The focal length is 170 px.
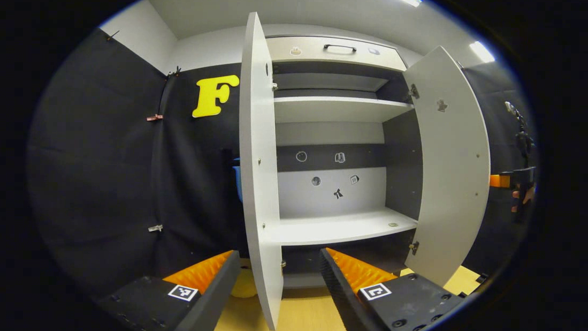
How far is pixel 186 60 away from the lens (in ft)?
2.895

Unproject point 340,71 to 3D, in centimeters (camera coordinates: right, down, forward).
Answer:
(17.8, -39.4, 53.1)

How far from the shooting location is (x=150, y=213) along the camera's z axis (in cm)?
64.8

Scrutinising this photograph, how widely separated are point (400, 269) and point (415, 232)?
0.169 meters

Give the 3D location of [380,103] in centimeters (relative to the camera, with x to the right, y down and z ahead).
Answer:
(29.0, -23.5, 48.5)

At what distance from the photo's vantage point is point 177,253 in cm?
74.9

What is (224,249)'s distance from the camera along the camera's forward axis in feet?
2.865

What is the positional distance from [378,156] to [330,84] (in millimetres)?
437

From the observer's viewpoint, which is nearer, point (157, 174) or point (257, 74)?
point (257, 74)

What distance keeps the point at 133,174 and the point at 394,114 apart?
4.084 ft

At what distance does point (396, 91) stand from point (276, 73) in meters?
0.480

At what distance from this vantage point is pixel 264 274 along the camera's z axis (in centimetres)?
19.1

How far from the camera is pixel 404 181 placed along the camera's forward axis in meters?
0.594

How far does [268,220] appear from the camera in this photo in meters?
0.262

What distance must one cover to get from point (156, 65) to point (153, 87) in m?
0.317

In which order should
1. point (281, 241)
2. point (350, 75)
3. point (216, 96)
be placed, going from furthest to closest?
point (216, 96)
point (350, 75)
point (281, 241)

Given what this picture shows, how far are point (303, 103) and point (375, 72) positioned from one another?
1.106ft

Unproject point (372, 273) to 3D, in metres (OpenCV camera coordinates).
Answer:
(0.059, 0.086, 0.089)

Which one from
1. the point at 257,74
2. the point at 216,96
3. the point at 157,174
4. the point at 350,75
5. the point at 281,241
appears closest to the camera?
the point at 257,74

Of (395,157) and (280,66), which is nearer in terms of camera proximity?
(280,66)

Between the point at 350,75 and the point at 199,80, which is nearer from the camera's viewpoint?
the point at 350,75

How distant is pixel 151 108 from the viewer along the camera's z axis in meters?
0.708

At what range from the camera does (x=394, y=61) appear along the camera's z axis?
457 mm
